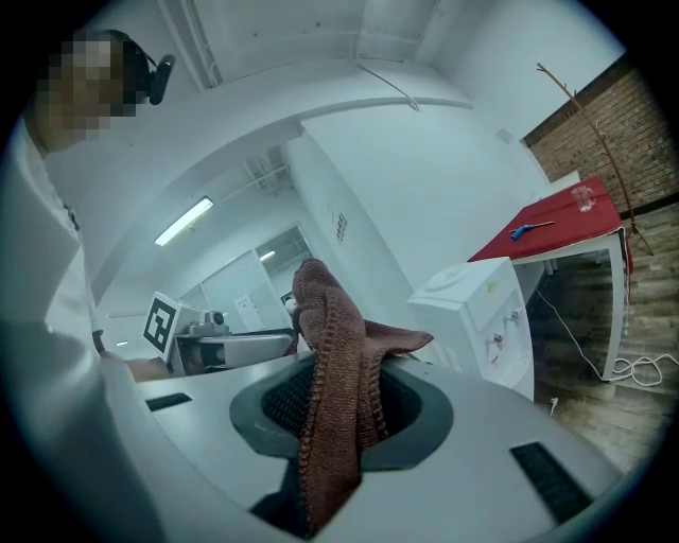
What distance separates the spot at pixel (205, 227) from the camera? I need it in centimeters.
around 251.4 cm
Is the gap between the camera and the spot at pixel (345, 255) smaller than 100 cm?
no
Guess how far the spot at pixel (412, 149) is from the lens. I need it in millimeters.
around 894 mm
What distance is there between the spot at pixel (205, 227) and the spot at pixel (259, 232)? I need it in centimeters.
around 122.5 cm
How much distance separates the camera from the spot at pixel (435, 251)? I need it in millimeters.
around 811 mm
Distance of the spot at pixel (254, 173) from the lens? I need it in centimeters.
around 230.6 cm
